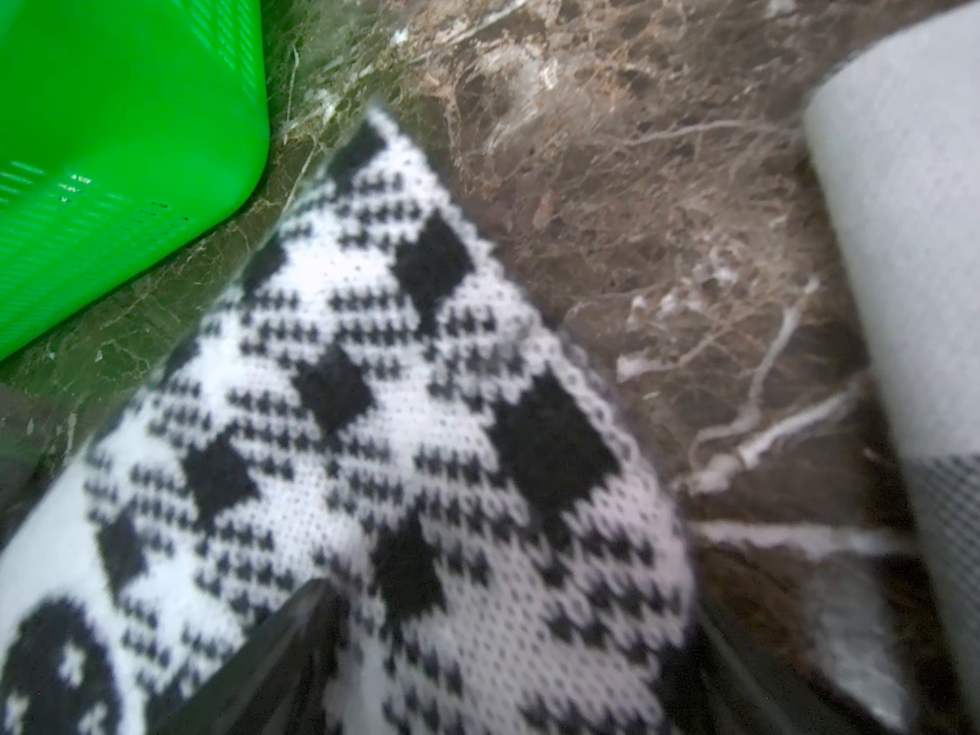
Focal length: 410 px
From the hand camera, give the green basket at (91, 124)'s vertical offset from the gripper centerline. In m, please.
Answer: 0.095 metres up
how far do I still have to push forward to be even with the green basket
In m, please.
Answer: about 0.087 metres
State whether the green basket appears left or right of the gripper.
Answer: left
